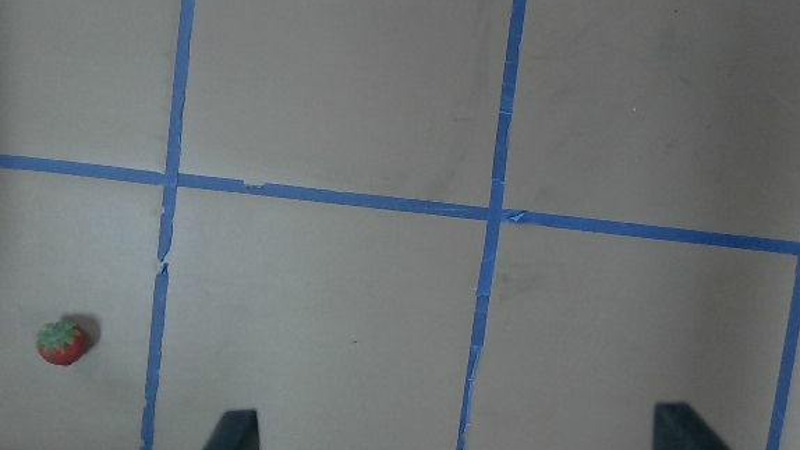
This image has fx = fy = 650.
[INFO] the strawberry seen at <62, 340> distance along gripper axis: 0.297 metres
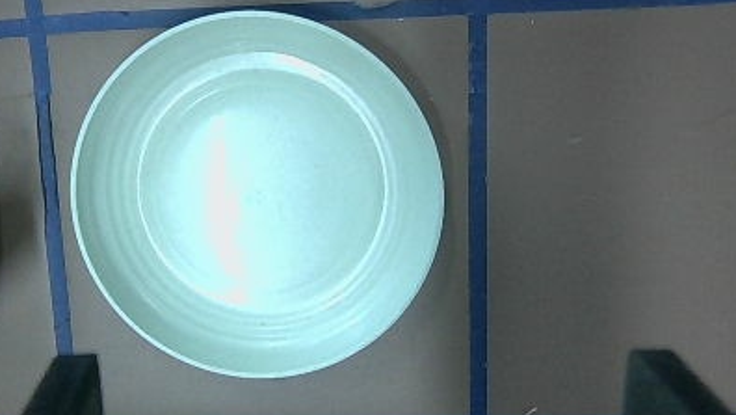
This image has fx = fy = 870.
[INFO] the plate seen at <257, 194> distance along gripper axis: 0.311 metres
